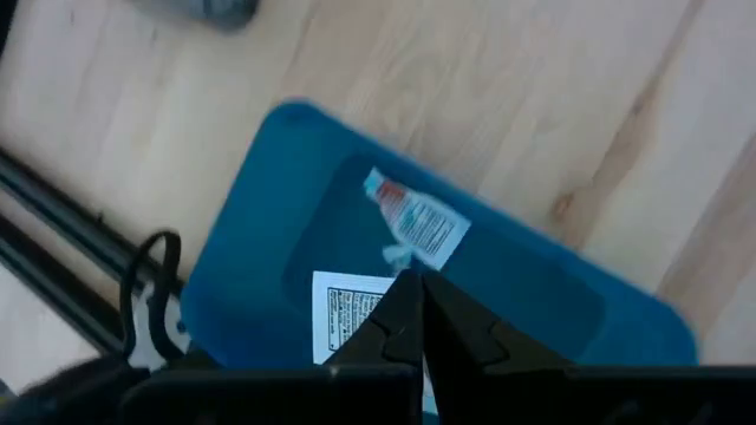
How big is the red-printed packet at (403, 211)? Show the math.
Real size ≈ 6.2 cm
Edges: (362, 184), (456, 247)
Apparent size = √((456 - 362)² + (247 - 184)²) = 113 px
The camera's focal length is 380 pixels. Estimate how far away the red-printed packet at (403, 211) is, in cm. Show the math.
Distance = focal length · real size / apparent size = 380 · 6.2 / 113 = 20.8 cm
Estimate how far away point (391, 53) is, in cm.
21.9
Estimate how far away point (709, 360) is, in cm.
16.5
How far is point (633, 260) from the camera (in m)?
0.175
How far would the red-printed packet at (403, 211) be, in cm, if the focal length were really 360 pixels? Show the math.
Distance = focal length · real size / apparent size = 360 · 6.2 / 113 = 19.8 cm
